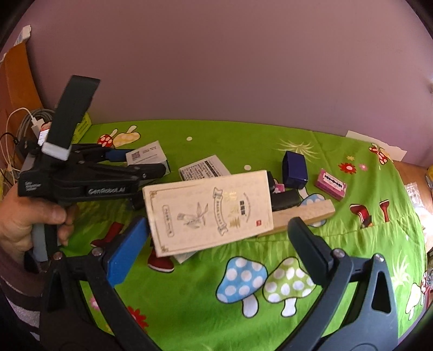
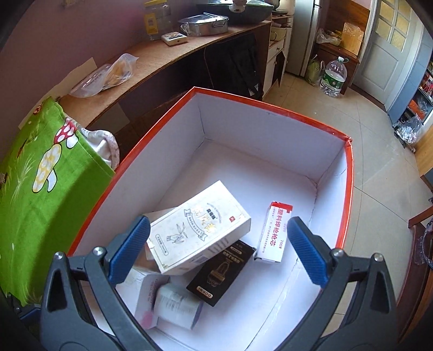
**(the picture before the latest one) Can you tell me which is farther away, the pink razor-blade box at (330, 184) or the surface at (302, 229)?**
pink razor-blade box at (330, 184)

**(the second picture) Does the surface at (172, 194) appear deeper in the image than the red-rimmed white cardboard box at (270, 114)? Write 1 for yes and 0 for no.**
1

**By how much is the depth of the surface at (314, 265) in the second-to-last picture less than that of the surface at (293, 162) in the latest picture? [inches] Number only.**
7.0

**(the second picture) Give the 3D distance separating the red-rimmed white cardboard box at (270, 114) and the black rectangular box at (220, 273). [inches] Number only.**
7.7

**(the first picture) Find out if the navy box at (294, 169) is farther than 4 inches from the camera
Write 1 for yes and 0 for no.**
1

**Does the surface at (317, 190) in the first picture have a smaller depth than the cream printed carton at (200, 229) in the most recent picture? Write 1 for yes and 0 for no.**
0

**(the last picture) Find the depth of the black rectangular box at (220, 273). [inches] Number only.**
6.1

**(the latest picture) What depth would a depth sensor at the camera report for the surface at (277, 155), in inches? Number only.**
9.8

